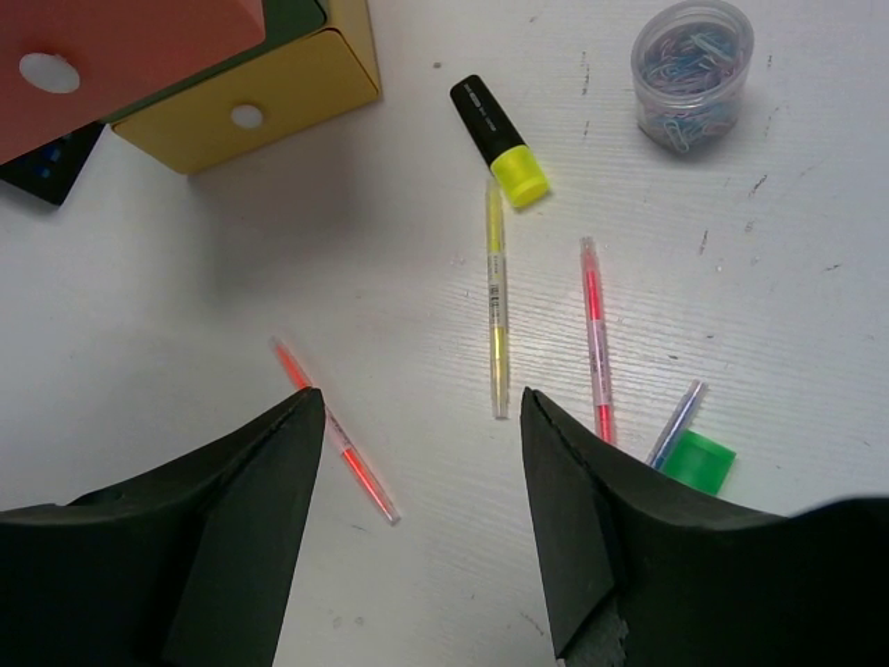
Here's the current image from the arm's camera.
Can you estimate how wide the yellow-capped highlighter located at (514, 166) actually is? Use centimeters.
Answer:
Approx. 2.5 cm.
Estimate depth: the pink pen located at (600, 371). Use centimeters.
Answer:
Approx. 30.2 cm.
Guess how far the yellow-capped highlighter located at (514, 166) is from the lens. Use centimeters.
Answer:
Approx. 33.8 cm.
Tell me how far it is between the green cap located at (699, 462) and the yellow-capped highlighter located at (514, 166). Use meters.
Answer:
Approx. 0.201 m.
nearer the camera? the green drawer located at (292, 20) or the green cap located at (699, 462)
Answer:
The green cap.
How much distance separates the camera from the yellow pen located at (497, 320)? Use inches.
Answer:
Approx. 13.1 in.
